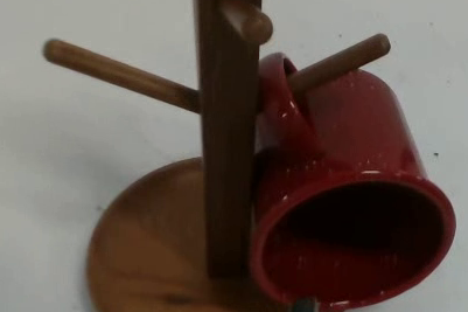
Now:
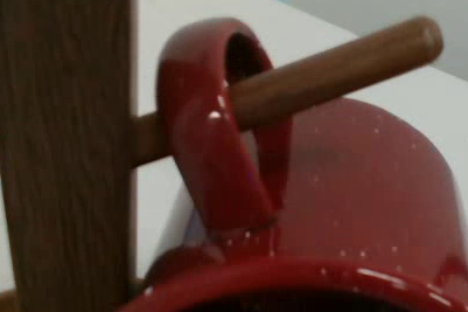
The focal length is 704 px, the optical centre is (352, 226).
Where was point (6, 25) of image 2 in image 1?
[211, 72]
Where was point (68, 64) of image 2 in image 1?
[234, 83]
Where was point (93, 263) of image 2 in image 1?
[241, 160]
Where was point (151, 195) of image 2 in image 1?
hidden
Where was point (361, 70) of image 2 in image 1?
[354, 64]
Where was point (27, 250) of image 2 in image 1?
[212, 158]
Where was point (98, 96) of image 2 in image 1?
[245, 93]
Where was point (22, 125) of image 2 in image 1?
[214, 107]
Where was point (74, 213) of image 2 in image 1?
[233, 140]
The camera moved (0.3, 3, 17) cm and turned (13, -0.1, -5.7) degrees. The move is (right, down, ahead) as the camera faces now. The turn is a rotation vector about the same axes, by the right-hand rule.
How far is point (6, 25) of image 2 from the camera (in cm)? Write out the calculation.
Same point in image 1: (211, 72)
Lens distortion: small
With the camera's turn undone = (211, 72) rotated by (-13, 0.1, 5.7) degrees = (224, 221)
Disparity in x = 224 - 6 = 218 px
Pixels from centre = 224 - 352 = -128 px
Depth = (focal length * move right - pixels from centre * move ahead) / disparity = (704 * 0.3 - (-128) * 17) / 218 = (211.2 - (-2176)) / 218 = 2387.2 / 218 = 11.0 cm
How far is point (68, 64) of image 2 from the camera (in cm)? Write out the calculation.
Same point in image 1: (234, 83)
Lens distortion: small
With the camera's turn undone = (234, 83) rotated by (-13, 0.1, 5.7) degrees = (244, 234)
Disparity in x = 244 - 68 = 176 px
Pixels from centre = 244 - 352 = -108 px
Depth = (focal length * move right - pixels from centre * move ahead) / disparity = (704 * 0.3 - (-108) * 17) / 176 = (211.2 - (-1836)) / 176 = 2047.2 / 176 = 11.6 cm
